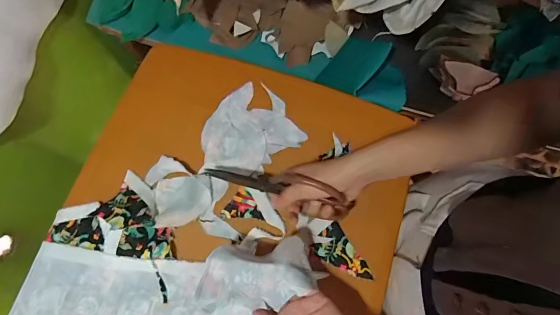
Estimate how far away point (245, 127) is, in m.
0.581
